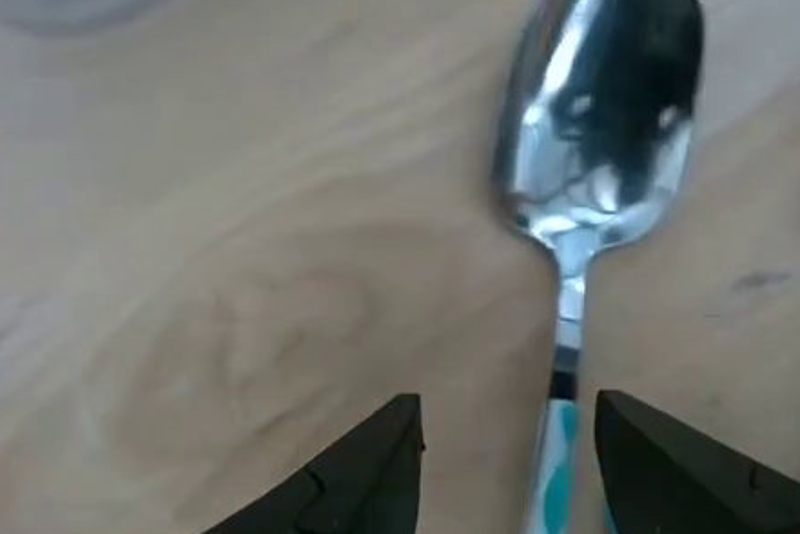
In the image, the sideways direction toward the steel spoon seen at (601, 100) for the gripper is right.
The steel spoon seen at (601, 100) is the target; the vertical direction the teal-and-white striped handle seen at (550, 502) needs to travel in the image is up.
